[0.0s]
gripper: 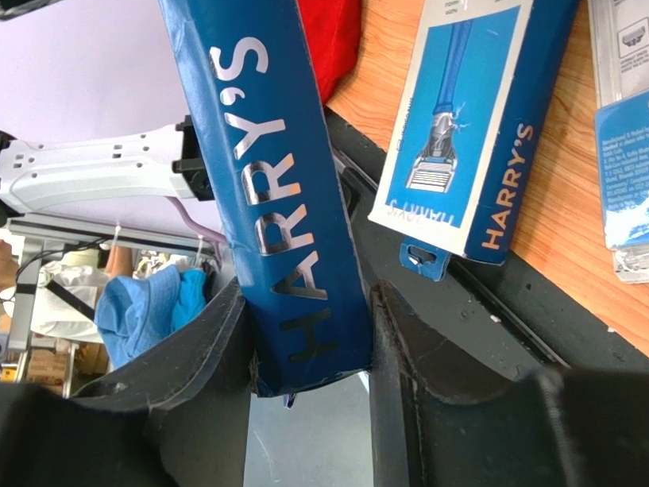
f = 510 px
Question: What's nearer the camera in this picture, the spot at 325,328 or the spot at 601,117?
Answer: the spot at 325,328

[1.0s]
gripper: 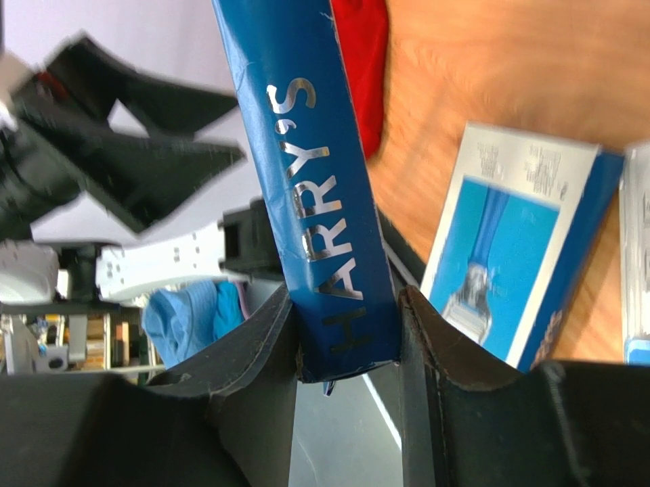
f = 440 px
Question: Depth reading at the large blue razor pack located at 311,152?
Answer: 11.5 cm

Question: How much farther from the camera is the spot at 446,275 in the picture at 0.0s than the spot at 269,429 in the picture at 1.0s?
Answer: 27.0 cm

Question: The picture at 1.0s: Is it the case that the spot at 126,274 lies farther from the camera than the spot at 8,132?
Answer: yep

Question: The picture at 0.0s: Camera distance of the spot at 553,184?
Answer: 29.5 cm

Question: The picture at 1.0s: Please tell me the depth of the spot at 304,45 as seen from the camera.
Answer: 11.2 cm

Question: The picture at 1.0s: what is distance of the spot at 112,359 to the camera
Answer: 395.2 cm

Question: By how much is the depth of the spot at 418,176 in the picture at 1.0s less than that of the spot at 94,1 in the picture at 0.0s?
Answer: 23.2 cm

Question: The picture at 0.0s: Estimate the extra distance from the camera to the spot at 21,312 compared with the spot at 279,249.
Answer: 70.2 cm

